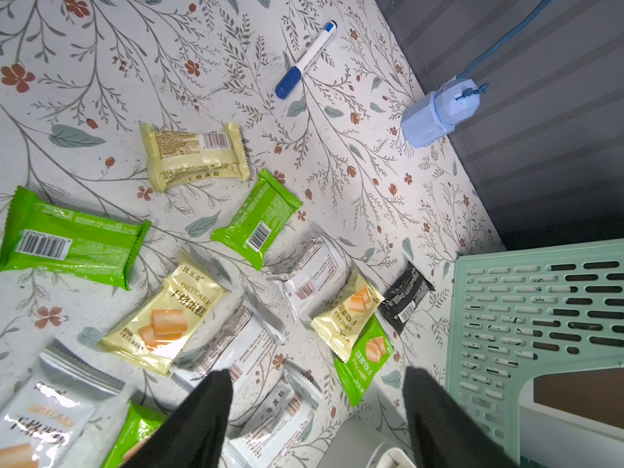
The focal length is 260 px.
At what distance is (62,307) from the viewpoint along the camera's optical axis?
0.189 metres

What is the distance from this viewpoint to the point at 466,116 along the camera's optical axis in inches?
13.81

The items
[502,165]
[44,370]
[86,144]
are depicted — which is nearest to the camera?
[44,370]

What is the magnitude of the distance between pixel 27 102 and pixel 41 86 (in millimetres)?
16

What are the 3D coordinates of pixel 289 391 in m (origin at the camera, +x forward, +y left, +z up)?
(0.241, 0.021, -0.135)

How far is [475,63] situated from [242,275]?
36.5 cm

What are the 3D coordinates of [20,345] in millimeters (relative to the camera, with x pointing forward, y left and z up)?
(176, 196, -70)

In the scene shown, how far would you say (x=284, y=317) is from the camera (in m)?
0.267

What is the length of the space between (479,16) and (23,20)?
527mm

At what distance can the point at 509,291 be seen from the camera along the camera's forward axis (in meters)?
0.344

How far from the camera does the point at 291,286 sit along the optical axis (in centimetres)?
25.4

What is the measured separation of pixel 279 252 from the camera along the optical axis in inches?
10.88

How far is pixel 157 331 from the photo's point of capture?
0.198 m

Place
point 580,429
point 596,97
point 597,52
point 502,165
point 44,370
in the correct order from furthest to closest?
1. point 502,165
2. point 596,97
3. point 597,52
4. point 580,429
5. point 44,370

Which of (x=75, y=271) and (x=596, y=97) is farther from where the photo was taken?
(x=596, y=97)

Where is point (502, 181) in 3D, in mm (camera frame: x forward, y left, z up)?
(483, -352, 92)

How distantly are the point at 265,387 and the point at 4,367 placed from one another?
0.597ft

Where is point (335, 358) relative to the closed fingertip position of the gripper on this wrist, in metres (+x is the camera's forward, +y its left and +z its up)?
(0.184, -0.024, -0.074)

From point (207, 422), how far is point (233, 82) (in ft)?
0.962

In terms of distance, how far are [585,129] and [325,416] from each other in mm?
506

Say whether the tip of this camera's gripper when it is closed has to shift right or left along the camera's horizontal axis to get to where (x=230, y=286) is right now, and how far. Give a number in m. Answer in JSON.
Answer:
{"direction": "left", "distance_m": 0.077}

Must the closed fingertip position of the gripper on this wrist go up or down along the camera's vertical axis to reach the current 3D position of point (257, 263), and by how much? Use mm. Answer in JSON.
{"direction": "up", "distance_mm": 24}

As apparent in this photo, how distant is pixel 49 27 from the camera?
8.22 inches

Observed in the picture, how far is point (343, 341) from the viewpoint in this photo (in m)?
0.274

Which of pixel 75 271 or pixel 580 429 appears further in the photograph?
pixel 580 429

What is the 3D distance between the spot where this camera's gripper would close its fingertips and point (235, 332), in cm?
14.9

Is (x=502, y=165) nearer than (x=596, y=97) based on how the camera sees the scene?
No
